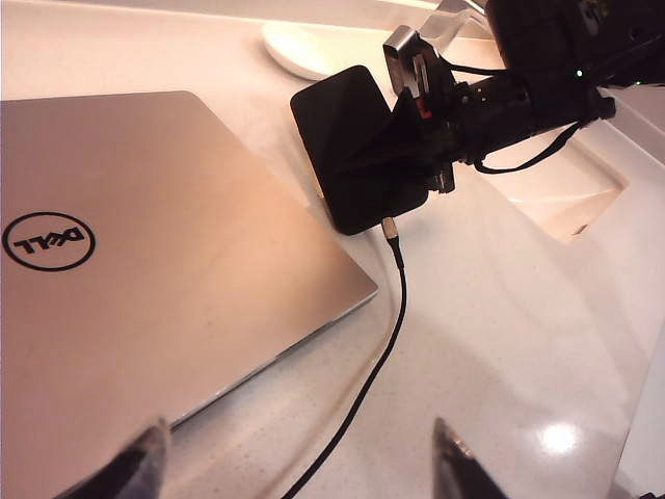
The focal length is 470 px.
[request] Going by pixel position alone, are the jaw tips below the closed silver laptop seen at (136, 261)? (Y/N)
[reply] Y
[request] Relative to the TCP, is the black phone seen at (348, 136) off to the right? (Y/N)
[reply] Y
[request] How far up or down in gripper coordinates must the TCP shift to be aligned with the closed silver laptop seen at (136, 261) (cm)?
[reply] 4.9 cm down
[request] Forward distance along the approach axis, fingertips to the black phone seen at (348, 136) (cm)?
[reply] ~32.3 cm
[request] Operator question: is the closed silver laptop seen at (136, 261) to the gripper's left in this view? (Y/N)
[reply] Y
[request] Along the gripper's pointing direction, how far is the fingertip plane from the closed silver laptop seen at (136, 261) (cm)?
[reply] ~15.4 cm
